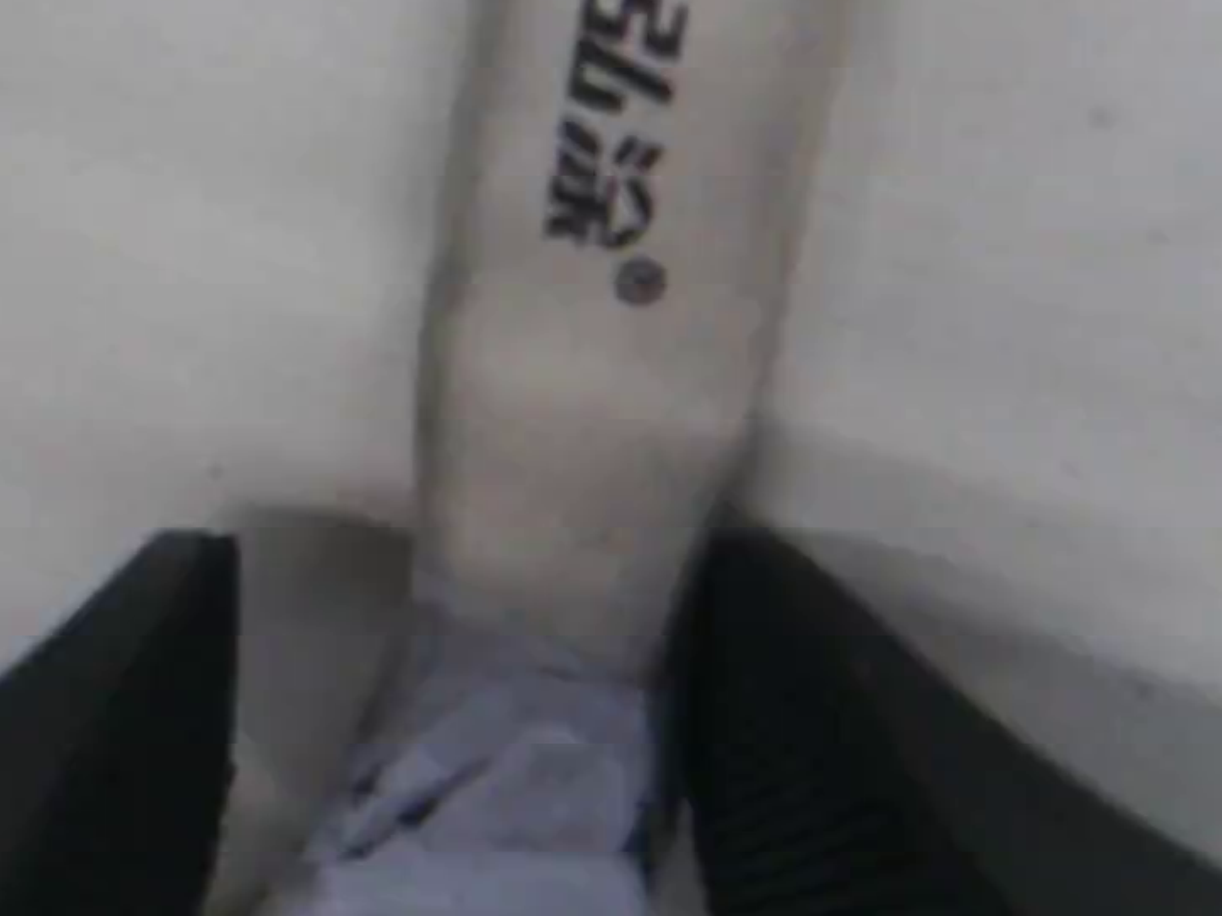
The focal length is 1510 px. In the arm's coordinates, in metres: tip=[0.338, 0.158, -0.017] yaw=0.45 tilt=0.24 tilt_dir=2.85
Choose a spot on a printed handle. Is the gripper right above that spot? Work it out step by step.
Printed handle: pixel (612, 168)
Spot straight below the gripper: (474, 646)
Error right in the image ≈ 0.010 m
Error up in the image ≈ 0.039 m
Image right, in the arm's axes = (cos(yaw), sin(yaw)) = (cos(0.45), sin(0.45)) = (0.900, 0.435)
Image up, in the arm's axes = (-sin(yaw), cos(yaw)) = (-0.435, 0.900)
Move = error right × image right + error up × image up = 0.010 × (0.900, 0.435) + 0.039 × (-0.435, 0.900) = (-0.008, 0.039) m
Target = tip + move = (0.338, 0.158) + (-0.008, 0.039) = (0.330, 0.197) m
Distance to move = √((-0.008)² + 0.039²) = 0.040 m
Lined up (within 0.02 m)? 0.040 ≥ 0.02, so no
